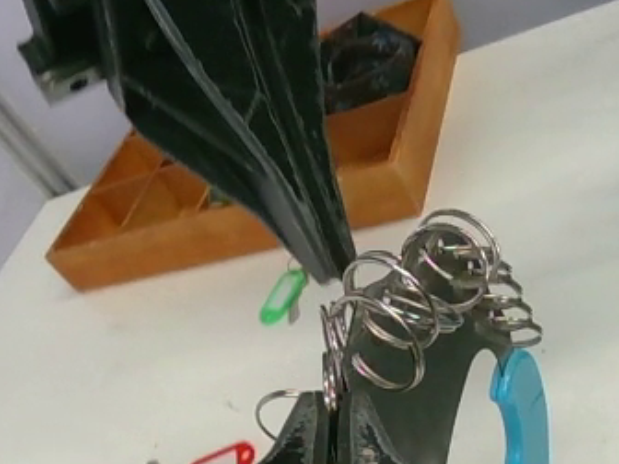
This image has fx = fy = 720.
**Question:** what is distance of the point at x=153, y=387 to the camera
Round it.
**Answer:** 0.51 m

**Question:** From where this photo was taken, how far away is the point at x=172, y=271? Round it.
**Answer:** 0.62 m

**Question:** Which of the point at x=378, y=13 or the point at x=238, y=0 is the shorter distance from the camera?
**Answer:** the point at x=238, y=0

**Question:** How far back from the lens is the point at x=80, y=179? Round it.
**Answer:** 0.94 m

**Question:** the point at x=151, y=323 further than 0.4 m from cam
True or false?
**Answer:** true

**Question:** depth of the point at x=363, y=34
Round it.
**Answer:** 0.61 m

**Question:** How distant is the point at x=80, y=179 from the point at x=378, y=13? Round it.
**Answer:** 0.46 m

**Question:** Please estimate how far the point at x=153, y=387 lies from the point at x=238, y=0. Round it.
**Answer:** 0.39 m

